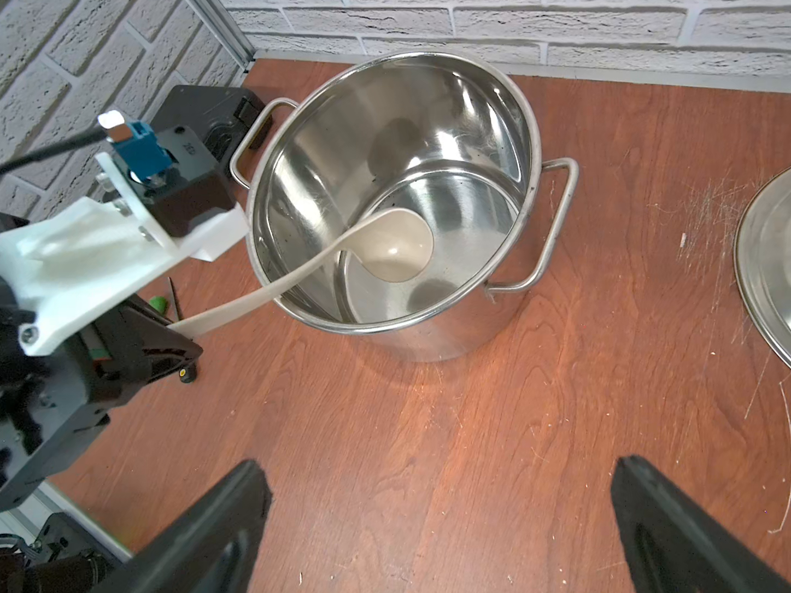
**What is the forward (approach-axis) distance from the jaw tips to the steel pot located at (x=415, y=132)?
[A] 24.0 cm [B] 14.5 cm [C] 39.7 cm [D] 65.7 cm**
C

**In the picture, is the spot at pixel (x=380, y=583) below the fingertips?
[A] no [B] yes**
B

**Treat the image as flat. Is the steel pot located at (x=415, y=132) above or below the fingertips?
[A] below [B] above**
B

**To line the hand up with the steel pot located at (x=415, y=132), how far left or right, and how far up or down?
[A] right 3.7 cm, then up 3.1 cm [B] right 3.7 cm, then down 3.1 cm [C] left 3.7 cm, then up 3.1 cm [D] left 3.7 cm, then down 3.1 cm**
C

